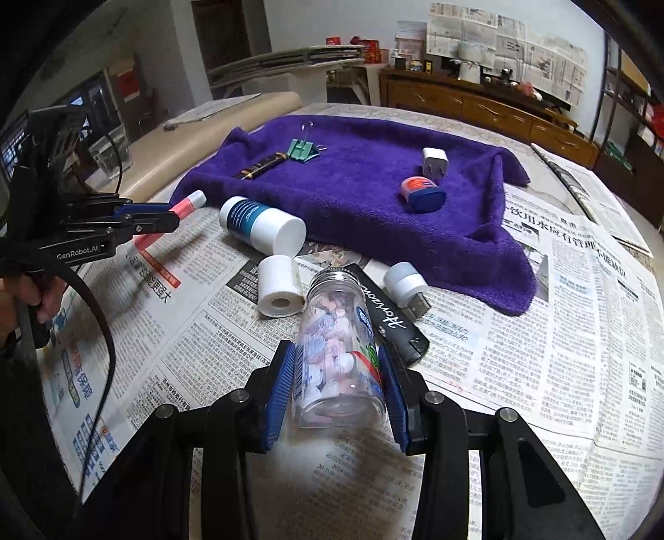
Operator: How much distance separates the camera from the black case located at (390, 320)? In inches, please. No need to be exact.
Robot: 6
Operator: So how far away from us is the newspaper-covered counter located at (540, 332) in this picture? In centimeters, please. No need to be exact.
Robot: 14
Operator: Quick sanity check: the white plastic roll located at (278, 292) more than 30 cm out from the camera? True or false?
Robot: False.
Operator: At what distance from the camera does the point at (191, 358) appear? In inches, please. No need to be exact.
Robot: 6
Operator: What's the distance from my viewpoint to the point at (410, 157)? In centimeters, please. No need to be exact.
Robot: 29
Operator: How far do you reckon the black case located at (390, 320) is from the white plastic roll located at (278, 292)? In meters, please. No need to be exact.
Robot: 0.07
